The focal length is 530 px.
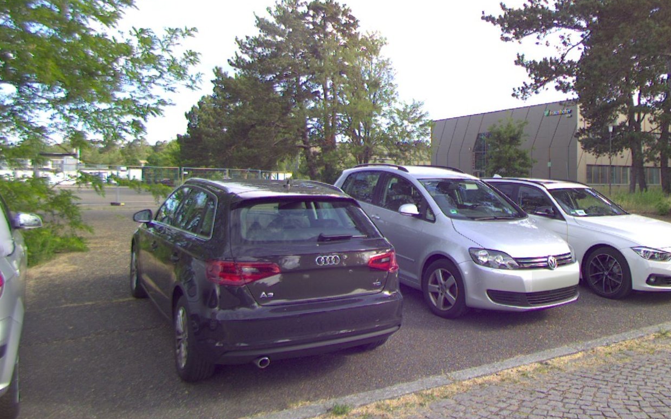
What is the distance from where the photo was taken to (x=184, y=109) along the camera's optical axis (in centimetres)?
7534

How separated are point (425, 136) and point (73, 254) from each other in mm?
40765

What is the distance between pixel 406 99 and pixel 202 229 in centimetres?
4221

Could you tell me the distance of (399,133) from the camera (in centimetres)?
4347

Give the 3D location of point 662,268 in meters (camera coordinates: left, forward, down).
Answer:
(-4.07, 6.28, 0.72)

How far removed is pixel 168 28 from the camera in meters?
9.14

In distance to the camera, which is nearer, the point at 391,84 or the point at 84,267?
the point at 84,267

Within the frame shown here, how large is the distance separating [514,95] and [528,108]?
144 ft

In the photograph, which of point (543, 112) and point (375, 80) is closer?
point (375, 80)

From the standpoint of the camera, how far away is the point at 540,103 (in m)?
59.1

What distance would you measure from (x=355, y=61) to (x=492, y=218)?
3904cm

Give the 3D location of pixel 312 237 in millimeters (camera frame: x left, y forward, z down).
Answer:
(157, 3982, 196)

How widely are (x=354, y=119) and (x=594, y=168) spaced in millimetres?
47445

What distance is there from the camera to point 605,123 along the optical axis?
134ft

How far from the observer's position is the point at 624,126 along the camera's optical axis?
4362 cm

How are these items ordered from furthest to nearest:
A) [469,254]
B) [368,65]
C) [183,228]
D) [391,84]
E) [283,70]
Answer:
[283,70], [368,65], [391,84], [469,254], [183,228]

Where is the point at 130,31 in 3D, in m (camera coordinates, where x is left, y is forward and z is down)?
(3.32, 9.04, -2.82)

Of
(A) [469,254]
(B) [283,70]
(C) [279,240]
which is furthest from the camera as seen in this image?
(B) [283,70]

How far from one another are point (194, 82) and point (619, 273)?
23.9 feet

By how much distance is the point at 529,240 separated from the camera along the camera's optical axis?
5.54m

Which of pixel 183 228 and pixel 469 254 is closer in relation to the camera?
pixel 183 228

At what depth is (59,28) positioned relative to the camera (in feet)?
31.5

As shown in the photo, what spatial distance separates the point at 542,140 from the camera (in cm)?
5919
